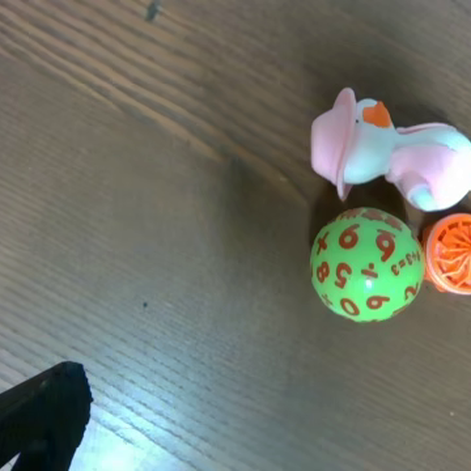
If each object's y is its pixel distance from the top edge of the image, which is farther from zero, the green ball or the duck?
The green ball

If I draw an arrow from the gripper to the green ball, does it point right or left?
Right

